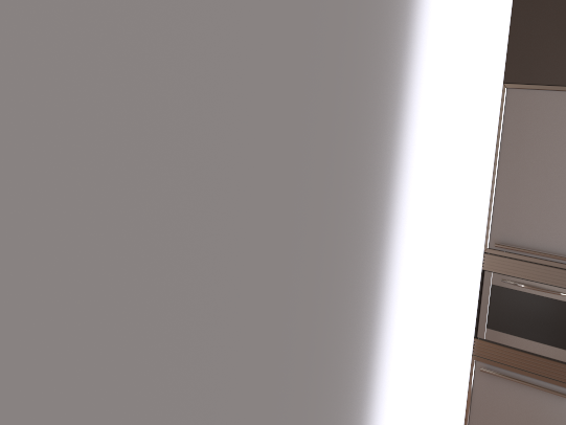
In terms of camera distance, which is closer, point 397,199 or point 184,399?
point 184,399

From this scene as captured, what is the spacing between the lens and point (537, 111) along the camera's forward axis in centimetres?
393

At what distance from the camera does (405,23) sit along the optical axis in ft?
2.29

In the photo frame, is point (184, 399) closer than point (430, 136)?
Yes

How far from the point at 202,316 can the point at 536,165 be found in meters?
3.52

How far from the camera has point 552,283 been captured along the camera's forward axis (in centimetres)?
385

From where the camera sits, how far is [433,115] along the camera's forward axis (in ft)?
2.41

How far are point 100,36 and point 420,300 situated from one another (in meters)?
0.35

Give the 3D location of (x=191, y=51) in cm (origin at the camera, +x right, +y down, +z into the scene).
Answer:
(-6, -10, 58)

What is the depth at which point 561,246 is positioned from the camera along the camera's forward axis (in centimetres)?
383

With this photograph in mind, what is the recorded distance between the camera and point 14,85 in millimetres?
507

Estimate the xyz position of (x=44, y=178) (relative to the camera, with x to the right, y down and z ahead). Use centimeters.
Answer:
(-13, -2, 53)

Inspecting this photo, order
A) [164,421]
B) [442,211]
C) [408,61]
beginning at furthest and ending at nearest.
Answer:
[442,211] → [408,61] → [164,421]

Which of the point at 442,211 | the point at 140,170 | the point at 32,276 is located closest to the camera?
the point at 32,276

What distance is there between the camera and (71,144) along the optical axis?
534 millimetres

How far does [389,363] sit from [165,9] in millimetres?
338

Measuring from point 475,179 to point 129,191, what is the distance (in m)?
0.38

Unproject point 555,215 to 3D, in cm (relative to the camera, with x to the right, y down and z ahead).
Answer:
(115, 1, 385)

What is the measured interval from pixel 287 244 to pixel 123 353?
137 millimetres

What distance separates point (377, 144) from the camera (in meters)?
0.70

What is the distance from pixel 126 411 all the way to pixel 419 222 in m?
0.28

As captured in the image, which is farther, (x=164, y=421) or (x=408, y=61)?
(x=408, y=61)

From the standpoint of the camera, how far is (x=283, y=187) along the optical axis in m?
0.64
